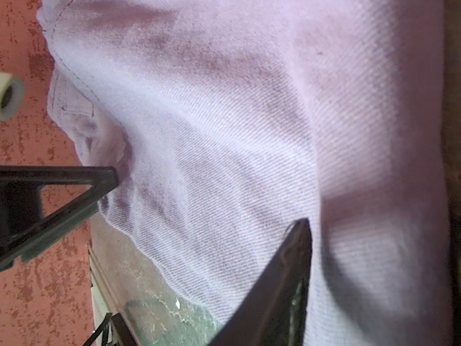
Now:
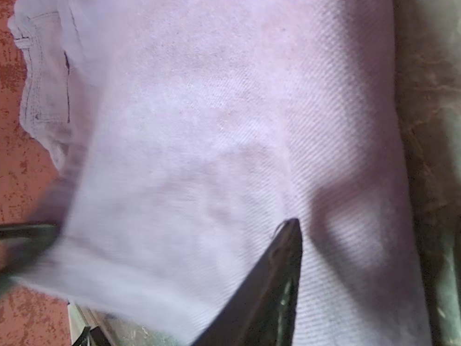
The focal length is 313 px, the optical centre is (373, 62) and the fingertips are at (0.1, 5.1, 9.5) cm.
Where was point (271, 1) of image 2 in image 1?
[310, 15]
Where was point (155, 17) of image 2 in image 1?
[180, 17]
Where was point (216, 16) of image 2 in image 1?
[251, 22]
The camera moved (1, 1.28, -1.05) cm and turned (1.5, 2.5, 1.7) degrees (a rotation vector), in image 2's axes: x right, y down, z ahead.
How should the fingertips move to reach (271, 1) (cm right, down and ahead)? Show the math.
Match in image 1: (310, 15)
Lens distortion: small
With the camera's turn undone = (310, 15) rotated by (-1.5, -2.5, -1.7) degrees = (295, 25)
Disparity in x = 295 - 271 = 24 px
Pixels from centre = 295 - 373 = -78 px
Depth = (focal length * move right - pixels from centre * move ahead) / disparity = (313 * 1 - (-78) * (-1.05)) / 24 = (313 - 81.9) / 24 = 231.1 / 24 = 9.6 cm
Right of the camera: about -3.2 cm
Down from the camera: about -1.7 cm
From the fingertips = (right, down, depth) - fingertips = (-3.2, -1.7, 9.6) - (0.1, 5.1, 9.5) = (-3.3, -6.8, 0.1) cm
Would closing now pinch that exact spot? no
